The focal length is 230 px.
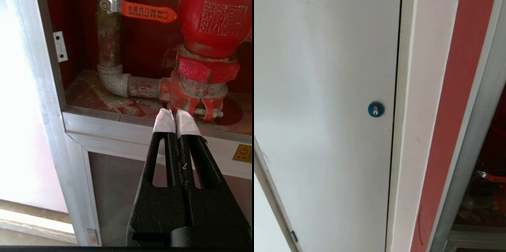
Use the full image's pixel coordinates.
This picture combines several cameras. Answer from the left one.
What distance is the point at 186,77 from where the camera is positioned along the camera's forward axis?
0.32 metres

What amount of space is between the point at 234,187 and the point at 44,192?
81.9cm

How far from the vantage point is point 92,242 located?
656 mm

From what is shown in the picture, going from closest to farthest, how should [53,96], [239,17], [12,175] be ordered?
[239,17] < [53,96] < [12,175]

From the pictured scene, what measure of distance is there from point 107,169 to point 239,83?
30.3cm

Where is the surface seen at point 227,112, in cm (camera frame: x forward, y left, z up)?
(36.9, -17.3, 2.3)

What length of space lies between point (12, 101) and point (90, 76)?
13.48 inches

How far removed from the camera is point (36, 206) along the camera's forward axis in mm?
1088

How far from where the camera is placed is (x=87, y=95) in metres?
0.40

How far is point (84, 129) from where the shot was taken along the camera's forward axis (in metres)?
0.37

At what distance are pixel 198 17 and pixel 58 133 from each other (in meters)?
0.28

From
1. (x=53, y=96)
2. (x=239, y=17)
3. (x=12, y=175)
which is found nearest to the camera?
(x=239, y=17)

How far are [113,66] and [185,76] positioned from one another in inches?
4.75

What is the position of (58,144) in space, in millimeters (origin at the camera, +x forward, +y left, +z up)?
(409, 114, -31)

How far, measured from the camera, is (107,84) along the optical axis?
1.274 ft

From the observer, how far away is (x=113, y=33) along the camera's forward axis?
34.0 centimetres

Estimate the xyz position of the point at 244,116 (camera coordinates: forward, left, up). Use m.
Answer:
(0.361, -0.201, 0.017)

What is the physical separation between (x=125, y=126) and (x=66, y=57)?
0.422ft

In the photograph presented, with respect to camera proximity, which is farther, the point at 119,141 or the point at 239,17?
the point at 119,141

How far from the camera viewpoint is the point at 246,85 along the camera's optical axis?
1.363ft

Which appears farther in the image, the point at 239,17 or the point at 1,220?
the point at 1,220

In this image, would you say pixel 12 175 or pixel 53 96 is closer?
pixel 53 96

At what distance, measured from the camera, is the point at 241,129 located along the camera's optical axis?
0.33 m
